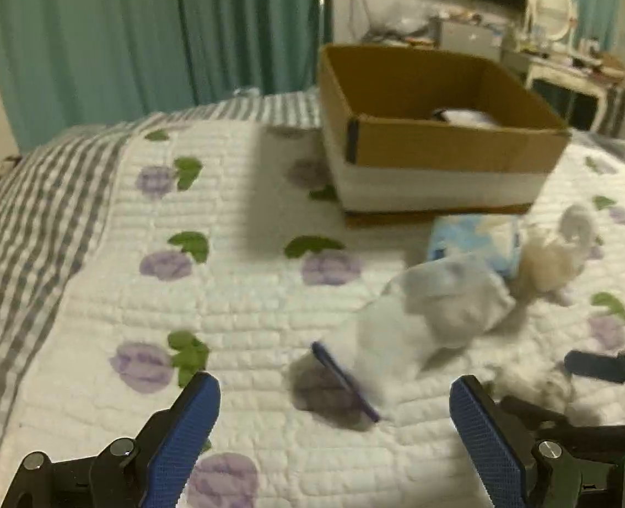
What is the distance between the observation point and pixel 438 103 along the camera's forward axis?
357mm

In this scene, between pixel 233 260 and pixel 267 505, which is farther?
pixel 233 260

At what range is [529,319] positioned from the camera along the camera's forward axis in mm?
206

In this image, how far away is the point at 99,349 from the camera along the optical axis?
0.187 metres

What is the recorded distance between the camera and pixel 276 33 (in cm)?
162.7

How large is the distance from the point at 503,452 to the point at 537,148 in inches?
9.85

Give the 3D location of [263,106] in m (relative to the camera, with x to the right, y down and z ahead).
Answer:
(-0.071, -0.211, 0.450)

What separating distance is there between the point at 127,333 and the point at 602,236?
0.434 meters

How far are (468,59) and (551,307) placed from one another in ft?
0.934

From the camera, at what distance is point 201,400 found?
94 mm

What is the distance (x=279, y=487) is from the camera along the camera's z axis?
0.148 meters

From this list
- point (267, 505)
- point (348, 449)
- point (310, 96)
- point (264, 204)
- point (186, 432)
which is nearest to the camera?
point (186, 432)

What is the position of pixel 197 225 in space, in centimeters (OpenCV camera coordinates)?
(-9.8, -2.5, 28.0)

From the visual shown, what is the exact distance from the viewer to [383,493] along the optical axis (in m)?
0.143

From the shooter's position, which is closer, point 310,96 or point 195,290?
point 195,290

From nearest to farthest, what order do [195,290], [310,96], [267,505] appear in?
[267,505], [195,290], [310,96]

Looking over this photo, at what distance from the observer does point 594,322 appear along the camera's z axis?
192mm

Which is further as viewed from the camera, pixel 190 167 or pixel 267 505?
pixel 190 167

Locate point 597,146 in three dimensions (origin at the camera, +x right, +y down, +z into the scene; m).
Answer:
(0.483, -0.201, 0.410)

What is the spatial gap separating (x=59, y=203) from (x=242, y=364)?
229mm

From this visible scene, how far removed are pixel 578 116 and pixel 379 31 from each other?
1.447 metres

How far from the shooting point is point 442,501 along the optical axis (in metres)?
0.135

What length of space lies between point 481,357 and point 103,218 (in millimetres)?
332
